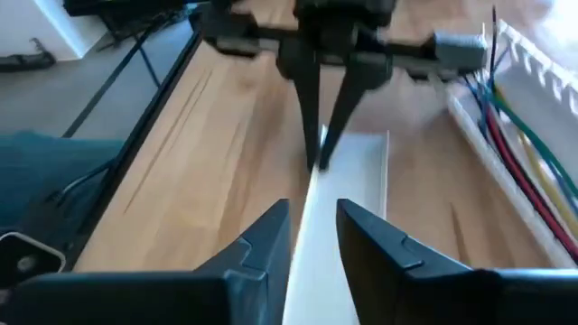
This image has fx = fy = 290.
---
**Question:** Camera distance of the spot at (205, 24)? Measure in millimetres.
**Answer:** 192 millimetres

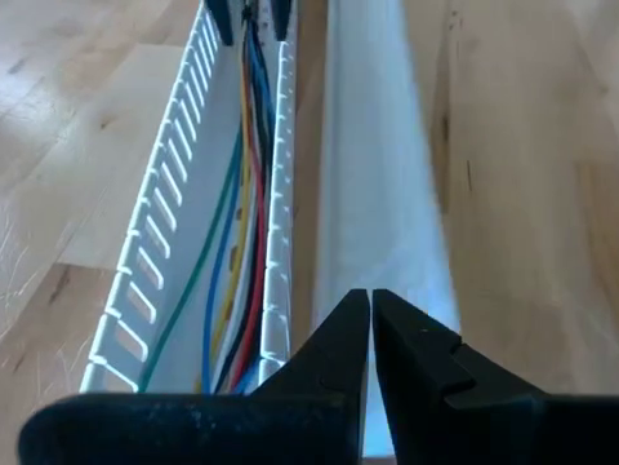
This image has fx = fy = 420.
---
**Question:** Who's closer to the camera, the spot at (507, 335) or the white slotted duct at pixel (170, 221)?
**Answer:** the spot at (507, 335)

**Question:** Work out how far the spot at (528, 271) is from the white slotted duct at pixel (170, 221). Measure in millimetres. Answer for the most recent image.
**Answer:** 160 millimetres

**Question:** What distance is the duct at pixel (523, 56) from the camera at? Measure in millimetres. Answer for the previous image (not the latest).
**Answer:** 263 millimetres

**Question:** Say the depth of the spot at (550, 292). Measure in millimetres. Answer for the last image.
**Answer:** 168 millimetres

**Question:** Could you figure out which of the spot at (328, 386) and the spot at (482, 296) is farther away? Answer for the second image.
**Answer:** the spot at (482, 296)

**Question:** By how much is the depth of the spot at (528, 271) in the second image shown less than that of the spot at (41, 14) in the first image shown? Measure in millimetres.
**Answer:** 1275 millimetres

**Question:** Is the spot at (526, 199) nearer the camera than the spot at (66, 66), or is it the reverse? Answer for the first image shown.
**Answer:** the spot at (526, 199)

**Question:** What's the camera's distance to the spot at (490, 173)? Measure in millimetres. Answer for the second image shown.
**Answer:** 210 millimetres

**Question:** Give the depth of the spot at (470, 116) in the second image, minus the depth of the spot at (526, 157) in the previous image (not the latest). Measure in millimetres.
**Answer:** 36 millimetres

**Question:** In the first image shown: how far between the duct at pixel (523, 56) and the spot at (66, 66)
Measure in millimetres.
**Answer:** 2131 millimetres

